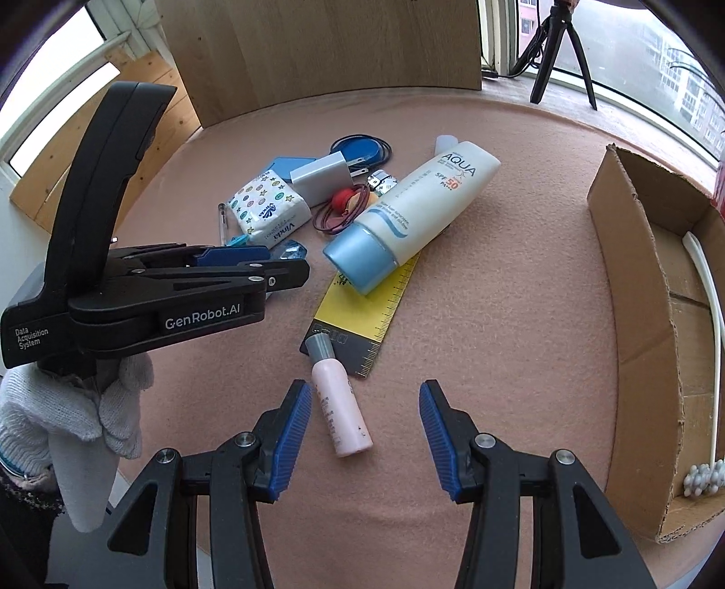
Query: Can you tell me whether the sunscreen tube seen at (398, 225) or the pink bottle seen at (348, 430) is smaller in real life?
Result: The pink bottle.
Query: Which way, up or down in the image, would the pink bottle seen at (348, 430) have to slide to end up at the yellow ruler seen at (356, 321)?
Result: Up.
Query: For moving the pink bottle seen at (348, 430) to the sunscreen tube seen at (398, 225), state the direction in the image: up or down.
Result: Up.
